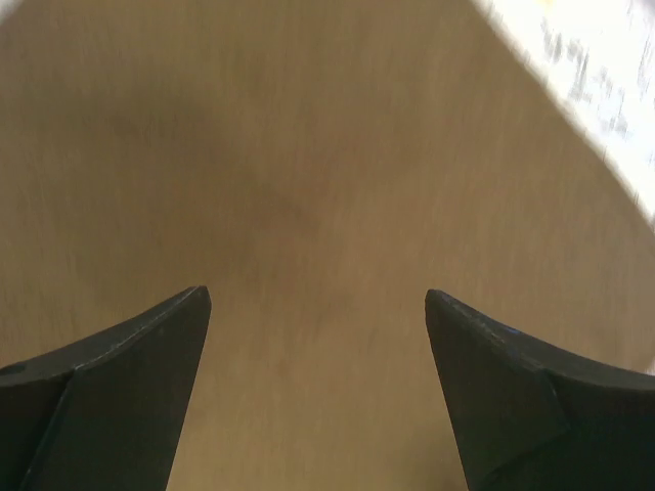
What's the camera's distance to the spot at (275, 70)?
~226 mm.
distance camera the spot at (386, 24)
~233 mm.
In terms of distance to the camera, which is greater: the spot at (509, 369) or the spot at (448, 341)?
The spot at (448, 341).
How far from the camera would you say the spot at (167, 387) is?
~110 mm.
